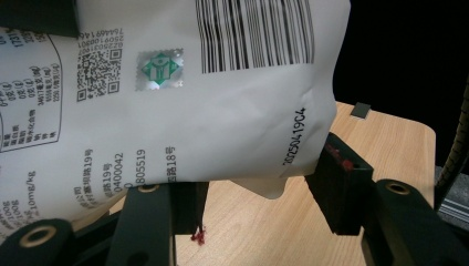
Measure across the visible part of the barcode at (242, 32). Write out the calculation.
Real span ≈ 2.8 cm
Endpoints: (201, 36), (312, 26)
Apparent span = √((312 - 201)² + (36 - 26)²) = 111 px
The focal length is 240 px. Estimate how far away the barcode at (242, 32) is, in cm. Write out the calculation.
Distance = focal length · real span / apparent span = 240 · 2.8 / 111 = 6.1 cm
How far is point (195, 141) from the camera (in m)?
0.060
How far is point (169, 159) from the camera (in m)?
0.060
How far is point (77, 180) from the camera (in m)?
0.061
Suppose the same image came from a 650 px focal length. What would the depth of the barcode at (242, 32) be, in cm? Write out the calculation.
Distance = focal length · real span / apparent span = 650 · 2.8 / 111 = 16.4 cm
